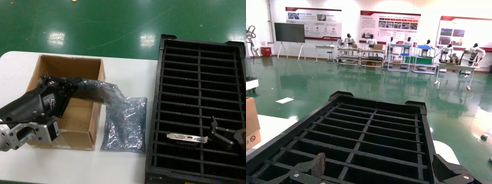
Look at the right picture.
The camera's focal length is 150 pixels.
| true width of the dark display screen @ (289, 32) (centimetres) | 73 |
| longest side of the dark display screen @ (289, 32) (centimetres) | 124 |
